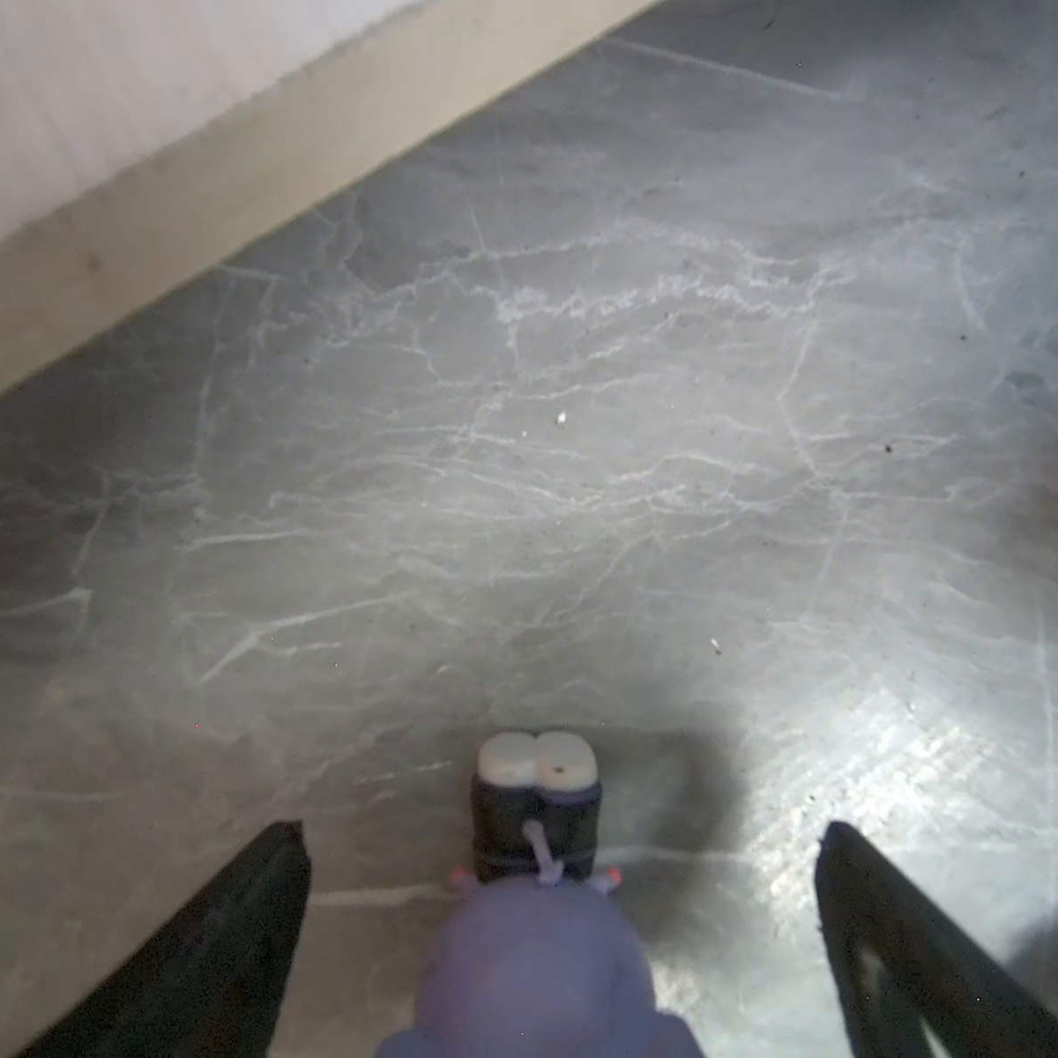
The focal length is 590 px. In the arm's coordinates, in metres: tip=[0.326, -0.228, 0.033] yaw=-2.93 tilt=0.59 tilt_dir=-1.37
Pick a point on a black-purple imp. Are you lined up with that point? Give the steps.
Black-purple imp: pixel (532, 953)
Going straight down, the gripper lands at: (555, 861)
Offset right in the picture ~ -0.003 m
Offset up in the picture ~ -0.006 m
Picture right, in the arm's axes = (cos(yaw), sin(yaw)) = (cos(-2.93), sin(-2.93)) = (-0.978, -0.210)
Picture up, in the arm's axes = (-sin(yaw), cos(yaw)) = (0.210, -0.978)
Move = offset right * picture right + offset up * picture up = -0.003 * (-0.978, -0.210) + (-0.006) * (0.210, -0.978) = (0.002, 0.006) m
New position = tip + move = (0.326, -0.228) + (0.002, 0.006) = (0.328, -0.222) m
Distance to move = sqrt(0.002**2 + 0.006**2) = 0.006 m
Lined up (within 0.02 m)? 0.006 < 0.02, so yes
